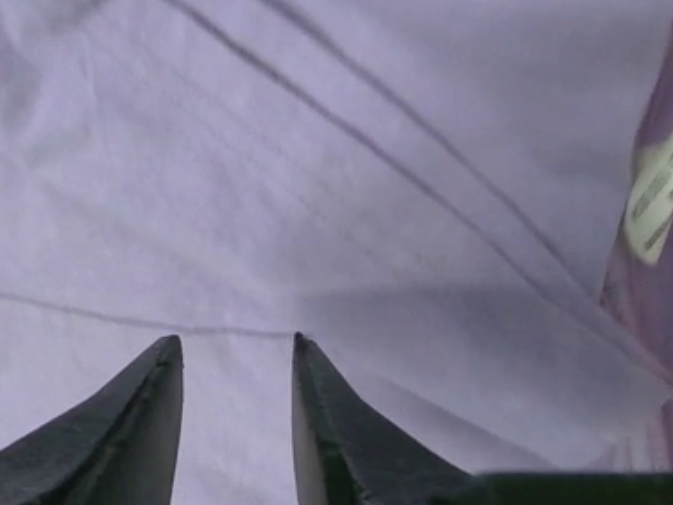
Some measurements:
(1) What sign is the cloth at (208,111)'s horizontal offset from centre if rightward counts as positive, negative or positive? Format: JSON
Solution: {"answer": "negative"}
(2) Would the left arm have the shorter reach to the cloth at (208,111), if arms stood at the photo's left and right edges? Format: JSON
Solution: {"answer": "yes"}
